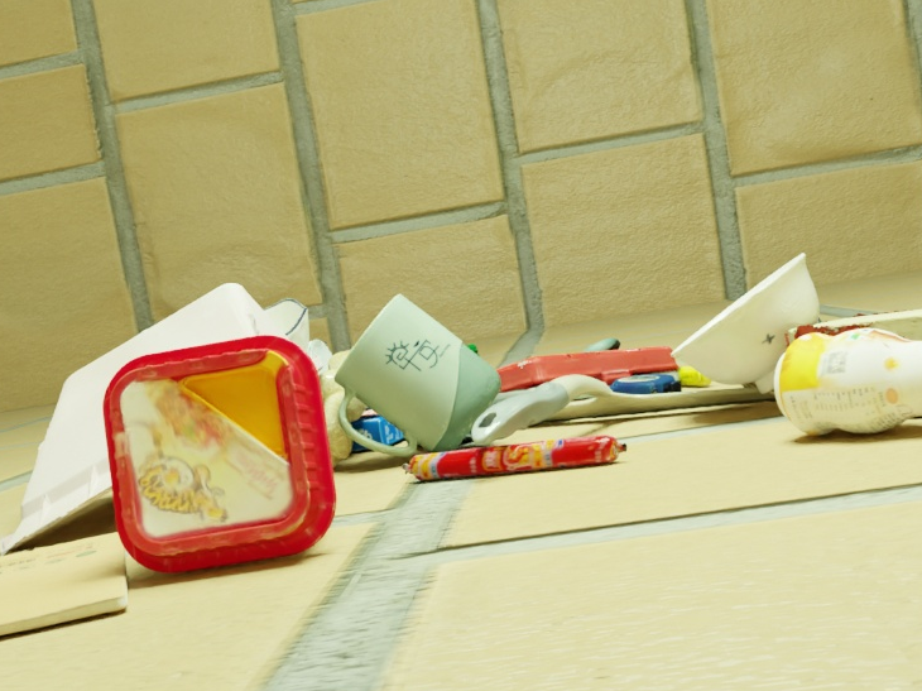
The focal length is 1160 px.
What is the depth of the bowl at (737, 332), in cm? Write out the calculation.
Edge pixels: (675, 361), (806, 259)
True size across the view: about 12.0 cm
Apparent size = sqrt((806 - 675)^2 + (361 - 259)^2) = 166 px
Distance from the camera = focal length * true size / apparent size = 1160 * 12.0 / 166 = 83.9 cm
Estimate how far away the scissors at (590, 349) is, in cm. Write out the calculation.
Edge pixels: (501, 380), (620, 349)
True size across the view: about 12.3 cm
Apparent size = sqrt((620 - 501)^2 + (380 - 349)^2) = 123 px
Distance from the camera = focal length * true size / apparent size = 1160 * 12.3 / 123 = 116.0 cm
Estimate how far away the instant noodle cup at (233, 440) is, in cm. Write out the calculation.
Edge pixels: (220, 341), (220, 567)
True size across the view: about 12.6 cm
Apparent size = 567 - 341 = 226 px
Distance from the camera = focal length * true size / apparent size = 1160 * 12.6 / 226 = 64.7 cm
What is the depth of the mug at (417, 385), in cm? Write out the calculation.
Edge pixels: (349, 349), (468, 437)
True size across the view: about 11.2 cm
Apparent size = sqrt((468 - 349)^2 + (437 - 349)^2) = 148 px
Distance from the camera = focal length * true size / apparent size = 1160 * 11.2 / 148 = 87.8 cm
